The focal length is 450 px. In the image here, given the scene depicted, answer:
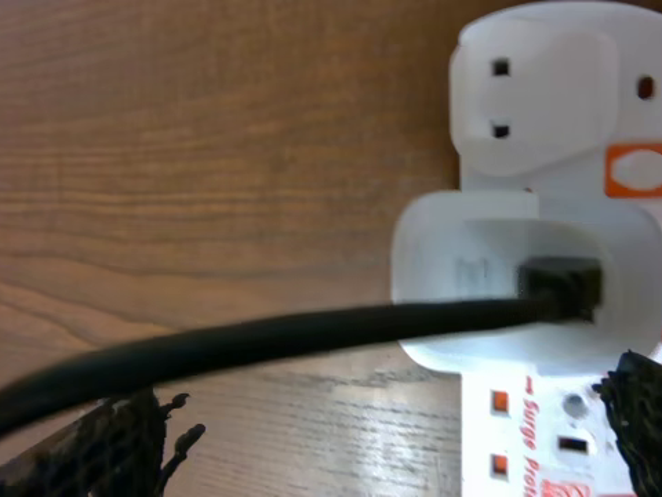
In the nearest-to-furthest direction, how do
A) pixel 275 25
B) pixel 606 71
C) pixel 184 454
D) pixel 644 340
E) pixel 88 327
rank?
pixel 644 340, pixel 606 71, pixel 275 25, pixel 184 454, pixel 88 327

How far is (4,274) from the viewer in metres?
0.289

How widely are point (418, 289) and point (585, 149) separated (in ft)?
0.211

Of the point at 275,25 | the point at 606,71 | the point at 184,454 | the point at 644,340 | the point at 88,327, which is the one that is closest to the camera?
the point at 644,340

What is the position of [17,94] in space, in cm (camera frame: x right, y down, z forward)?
(-17.8, -8.8, 27.0)

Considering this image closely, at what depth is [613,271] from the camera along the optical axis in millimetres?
97

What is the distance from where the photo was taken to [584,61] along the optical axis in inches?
4.79

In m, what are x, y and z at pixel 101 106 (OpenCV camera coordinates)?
(-0.119, -0.074, 0.243)

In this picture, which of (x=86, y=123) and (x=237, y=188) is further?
(x=86, y=123)

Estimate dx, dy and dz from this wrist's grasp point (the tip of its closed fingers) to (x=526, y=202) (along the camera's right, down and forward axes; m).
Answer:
(0.040, -0.046, 0.013)

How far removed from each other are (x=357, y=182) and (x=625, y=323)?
114mm

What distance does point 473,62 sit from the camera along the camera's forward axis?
0.134 m

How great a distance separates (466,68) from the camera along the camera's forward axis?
13.5 cm

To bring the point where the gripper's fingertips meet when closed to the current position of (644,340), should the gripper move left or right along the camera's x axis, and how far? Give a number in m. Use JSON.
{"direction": "right", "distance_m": 0.066}

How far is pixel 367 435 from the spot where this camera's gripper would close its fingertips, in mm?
111

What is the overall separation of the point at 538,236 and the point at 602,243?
0.014 meters

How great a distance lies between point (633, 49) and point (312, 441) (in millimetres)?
193

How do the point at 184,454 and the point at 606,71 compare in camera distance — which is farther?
the point at 184,454

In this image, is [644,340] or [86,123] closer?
[644,340]

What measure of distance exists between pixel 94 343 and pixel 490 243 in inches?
9.28

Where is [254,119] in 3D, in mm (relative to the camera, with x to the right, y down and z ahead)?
(-34, -58, 205)

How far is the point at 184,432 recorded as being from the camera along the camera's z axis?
23.9 cm

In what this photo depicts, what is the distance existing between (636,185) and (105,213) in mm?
243

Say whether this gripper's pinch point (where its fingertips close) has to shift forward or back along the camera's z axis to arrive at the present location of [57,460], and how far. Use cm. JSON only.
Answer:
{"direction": "back", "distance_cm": 2.4}

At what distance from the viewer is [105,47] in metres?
0.238

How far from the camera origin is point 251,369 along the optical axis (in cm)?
21.7

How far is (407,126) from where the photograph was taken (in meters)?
0.175
